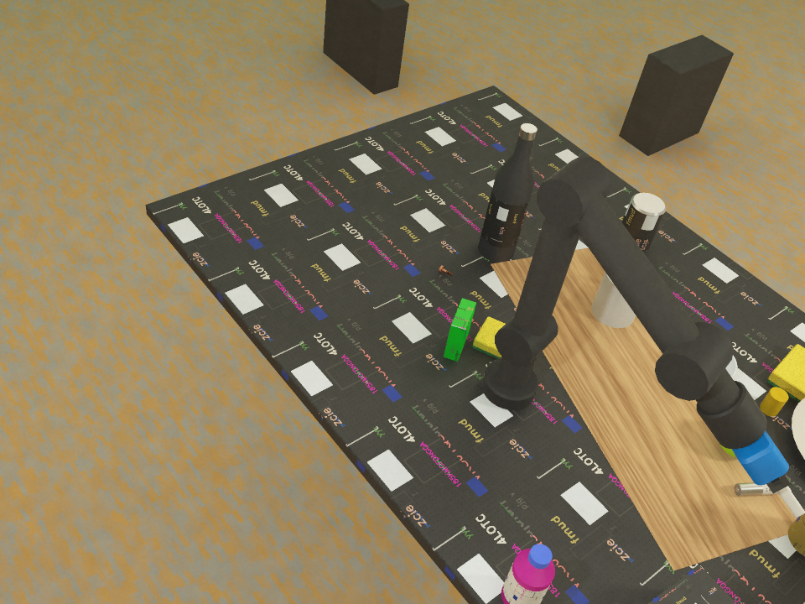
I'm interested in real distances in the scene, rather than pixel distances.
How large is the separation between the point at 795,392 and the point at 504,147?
2.809 feet

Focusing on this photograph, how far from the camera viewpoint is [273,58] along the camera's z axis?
363.2cm

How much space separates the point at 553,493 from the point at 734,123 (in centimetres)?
286.1

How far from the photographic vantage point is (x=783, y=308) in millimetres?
1748

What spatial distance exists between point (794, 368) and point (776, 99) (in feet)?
8.988

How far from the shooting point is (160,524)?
2077mm

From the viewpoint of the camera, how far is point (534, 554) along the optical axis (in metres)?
1.147

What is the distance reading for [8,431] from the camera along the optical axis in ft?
7.238

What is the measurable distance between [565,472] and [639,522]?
0.137 metres

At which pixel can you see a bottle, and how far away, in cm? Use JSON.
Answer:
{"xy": [509, 200], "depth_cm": 162.7}

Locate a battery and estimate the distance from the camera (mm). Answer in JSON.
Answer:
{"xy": [752, 489], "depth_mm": 1396}

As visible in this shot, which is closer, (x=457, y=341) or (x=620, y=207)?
(x=457, y=341)

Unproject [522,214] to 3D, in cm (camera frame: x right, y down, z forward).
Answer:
(23.5, -17.1, 166.3)

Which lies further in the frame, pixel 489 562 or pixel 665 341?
pixel 489 562

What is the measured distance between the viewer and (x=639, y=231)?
176.9 centimetres

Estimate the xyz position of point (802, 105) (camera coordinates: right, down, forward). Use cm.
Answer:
(184.1, -90.4, 390.8)

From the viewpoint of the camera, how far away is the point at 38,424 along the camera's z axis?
7.320 feet

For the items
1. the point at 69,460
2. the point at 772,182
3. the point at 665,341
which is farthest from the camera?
the point at 772,182

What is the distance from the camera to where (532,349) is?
1.358 metres
